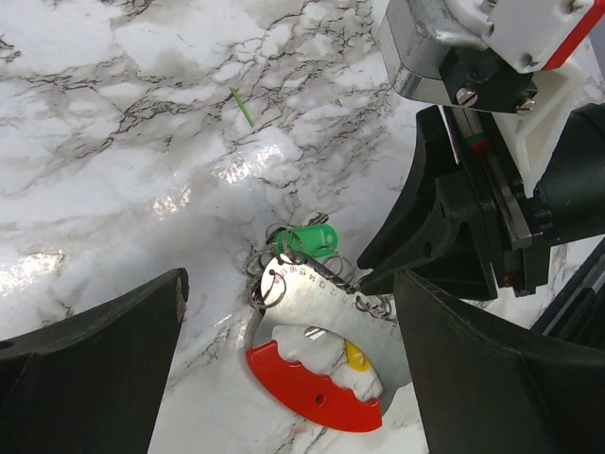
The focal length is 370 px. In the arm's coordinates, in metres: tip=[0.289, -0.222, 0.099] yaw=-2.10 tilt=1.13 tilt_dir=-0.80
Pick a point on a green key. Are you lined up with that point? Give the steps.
Green key: pixel (314, 240)
Spot straight below the gripper: (224, 285)
Gap right in the picture ≈ 0.059 m
Gap up in the picture ≈ 0.031 m
Picture right, in the arm's axes = (cos(yaw), sin(yaw)) = (cos(-2.10), sin(-2.10)) = (-0.505, -0.863)
Picture up, in the arm's axes = (-sin(yaw), cos(yaw)) = (0.863, -0.505)
Move = gap right × picture right + gap up × picture up = 0.059 × (-0.505, -0.863) + 0.031 × (0.863, -0.505) = (-0.003, -0.067) m
Target = tip + move = (0.289, -0.222) + (-0.003, -0.067) = (0.286, -0.289) m
Distance to move = √((-0.003)² + (-0.067)²) = 0.067 m
Lined up (within 0.02 m)? 0.067 ≥ 0.02, so no
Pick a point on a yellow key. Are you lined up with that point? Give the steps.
Yellow key: pixel (357, 359)
Spot straight below the gripper: (224, 285)
Gap right in the picture ≈ 0.098 m
Gap up in the picture ≈ -0.050 m
Picture right, in the arm's axes = (cos(yaw), sin(yaw)) = (cos(-2.10), sin(-2.10)) = (-0.505, -0.863)
Picture up, in the arm's axes = (-sin(yaw), cos(yaw)) = (0.863, -0.505)
Move = gap right × picture right + gap up × picture up = 0.098 × (-0.505, -0.863) + (-0.050) × (0.863, -0.505) = (-0.093, -0.059) m
Target = tip + move = (0.289, -0.222) + (-0.093, -0.059) = (0.196, -0.281) m
Distance to move = √((-0.093)² + (-0.059)²) = 0.110 m
Lined up (within 0.02 m)? 0.110 ≥ 0.02, so no
